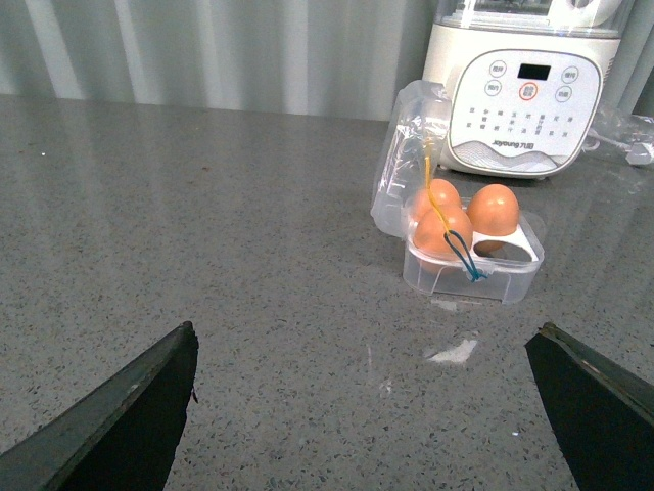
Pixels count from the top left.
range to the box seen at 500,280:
11.8 inches
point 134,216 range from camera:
15.8 inches
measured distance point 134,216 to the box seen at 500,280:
13.3 inches
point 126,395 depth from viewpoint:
2.8 inches
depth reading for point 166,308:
11.3 inches
